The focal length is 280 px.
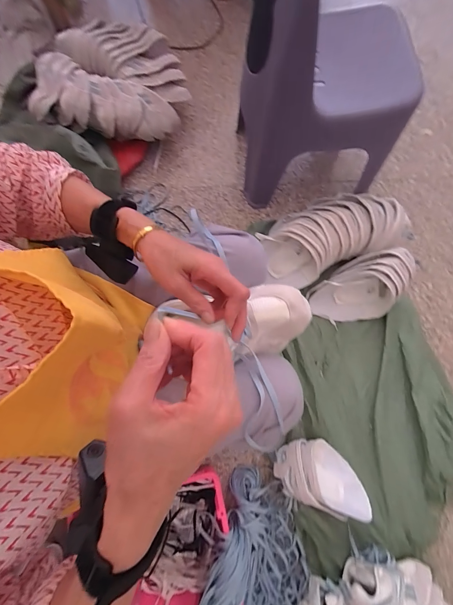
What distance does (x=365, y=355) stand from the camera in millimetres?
848

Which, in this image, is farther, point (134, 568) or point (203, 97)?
point (203, 97)

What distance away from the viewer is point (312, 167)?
3.339ft

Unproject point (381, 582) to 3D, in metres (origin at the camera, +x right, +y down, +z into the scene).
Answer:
(0.348, 0.627, 0.631)

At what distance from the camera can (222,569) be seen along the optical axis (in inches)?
24.96

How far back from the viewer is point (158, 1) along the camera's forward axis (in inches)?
38.24

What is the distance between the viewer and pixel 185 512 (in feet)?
2.507

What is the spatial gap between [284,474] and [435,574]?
507 millimetres

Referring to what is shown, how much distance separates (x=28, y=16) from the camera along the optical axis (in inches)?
35.01

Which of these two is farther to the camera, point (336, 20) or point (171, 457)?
point (336, 20)

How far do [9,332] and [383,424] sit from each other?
0.901 metres

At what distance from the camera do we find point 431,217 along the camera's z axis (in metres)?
0.948

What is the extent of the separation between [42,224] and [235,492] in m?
0.756

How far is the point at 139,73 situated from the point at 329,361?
1030mm

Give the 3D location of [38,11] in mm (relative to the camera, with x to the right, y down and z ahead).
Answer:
(-599, -922, 895)

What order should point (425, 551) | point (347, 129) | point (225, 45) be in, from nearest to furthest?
point (347, 129)
point (425, 551)
point (225, 45)

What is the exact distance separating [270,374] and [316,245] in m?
0.484

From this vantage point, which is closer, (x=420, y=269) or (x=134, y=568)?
(x=134, y=568)

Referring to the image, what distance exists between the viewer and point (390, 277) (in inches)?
30.02

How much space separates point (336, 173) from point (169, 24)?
2.598 feet

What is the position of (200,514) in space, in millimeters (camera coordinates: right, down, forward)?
(-68, 551, 731)

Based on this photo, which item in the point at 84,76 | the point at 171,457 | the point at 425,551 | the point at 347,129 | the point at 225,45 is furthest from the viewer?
the point at 225,45

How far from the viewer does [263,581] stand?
72.5 centimetres
